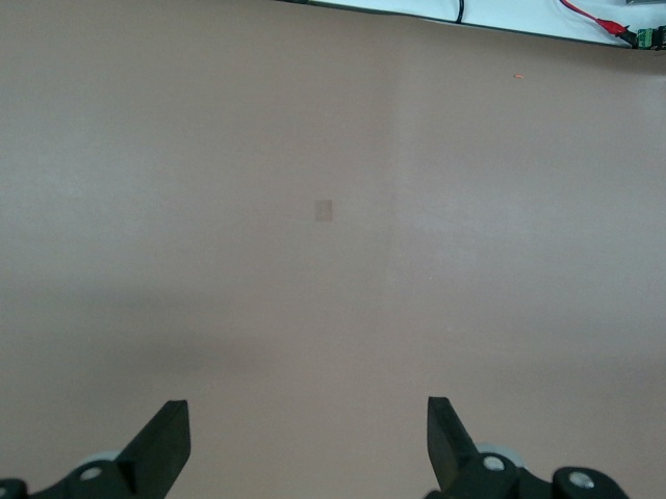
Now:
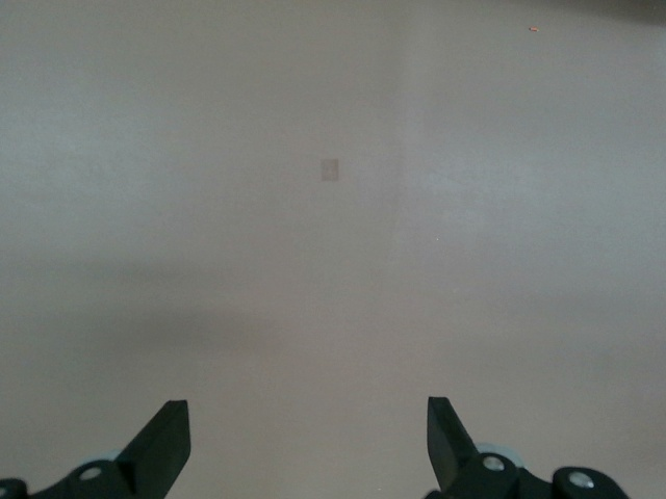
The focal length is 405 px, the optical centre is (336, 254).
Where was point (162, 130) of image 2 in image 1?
[160, 173]
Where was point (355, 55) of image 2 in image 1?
[347, 101]
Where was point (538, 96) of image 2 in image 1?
[525, 138]
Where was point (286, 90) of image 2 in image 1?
[281, 135]
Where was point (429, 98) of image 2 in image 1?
[419, 141]
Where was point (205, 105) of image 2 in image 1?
[202, 149]
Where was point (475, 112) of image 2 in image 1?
[464, 154]
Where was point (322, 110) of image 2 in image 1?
[315, 153]
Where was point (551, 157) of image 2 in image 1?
[540, 197]
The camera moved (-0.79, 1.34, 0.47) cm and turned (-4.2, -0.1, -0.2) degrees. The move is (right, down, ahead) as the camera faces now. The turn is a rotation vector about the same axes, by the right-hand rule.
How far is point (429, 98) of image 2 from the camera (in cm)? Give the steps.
Same point in image 1: (419, 141)
Lens distortion: small
Without the rotation = (419, 141) rotated by (4.2, 0.1, 0.2) degrees = (422, 109)
Disparity in y = 109 - 98 = 11 px
Pixels from centre = 109 - 254 = -145 px
Depth = (focal length * move down - pixels from centre * move ahead) / disparity = (405 * 1.34 - (-145) * 0.47) / 11 = (542.7 - (-68.15)) / 11 = 610.85 / 11 = 55.5 cm
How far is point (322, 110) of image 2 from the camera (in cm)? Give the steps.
Same point in image 1: (315, 153)
Lens distortion: small
Without the rotation = (315, 153) rotated by (4.2, 0.1, 0.2) degrees = (316, 121)
Disparity in y = 121 - 110 = 11 px
Pixels from centre = 121 - 254 = -133 px
Depth = (focal length * move down - pixels from centre * move ahead) / disparity = (405 * 1.34 - (-133) * 0.47) / 11 = (542.7 - (-62.51)) / 11 = 605.21 / 11 = 55.0 cm
